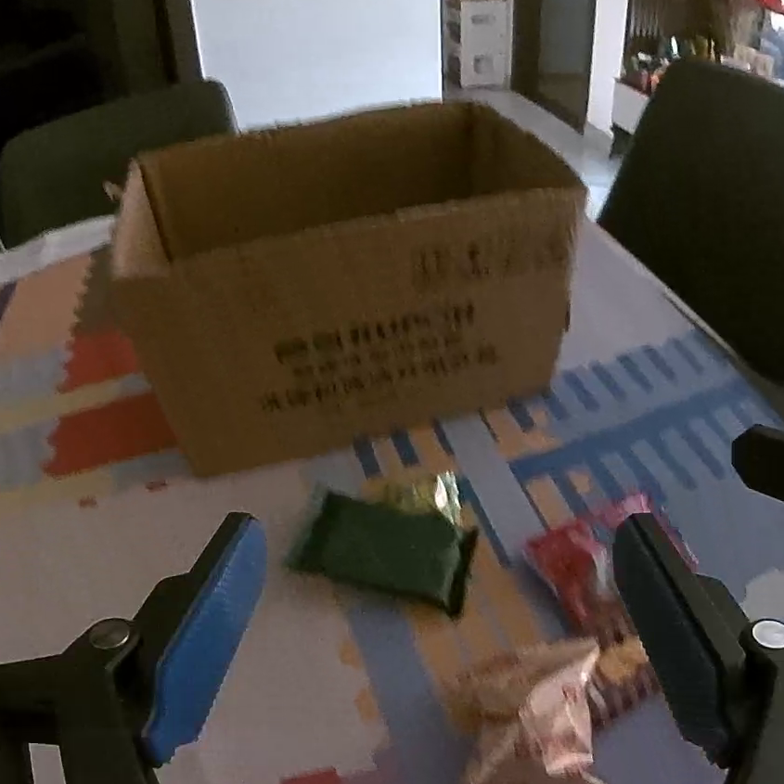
> Give me a length estimate for the dark green packet.
Approx. 8.2 cm.
> Give me the depth of the cardboard box @ (x=314, y=288).
Approx. 25.1 cm.
